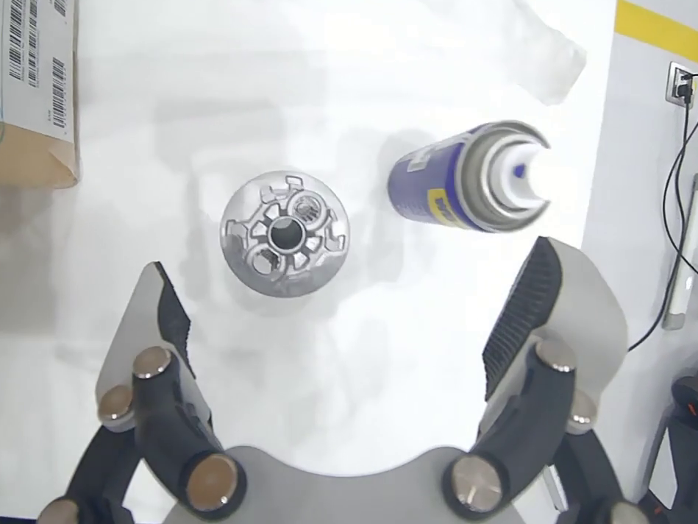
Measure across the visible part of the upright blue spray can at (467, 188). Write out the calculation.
Actual span ≈ 3.9 cm
Opposite edges: (467, 131), (468, 229)
Span in pixels = √((468 - 467)² + (229 - 131)²) = 98 px
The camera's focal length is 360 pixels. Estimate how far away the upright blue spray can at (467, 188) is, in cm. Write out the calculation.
Depth = focal length × actual span / span in pixels = 360 × 3.9 / 98 = 14.3 cm
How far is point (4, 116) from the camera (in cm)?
13.4
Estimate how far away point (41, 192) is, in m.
0.188
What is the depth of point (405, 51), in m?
0.215
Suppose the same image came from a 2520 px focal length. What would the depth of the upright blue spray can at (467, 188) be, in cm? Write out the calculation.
Depth = focal length × actual span / span in pixels = 2520 × 3.9 / 98 = 100.3 cm
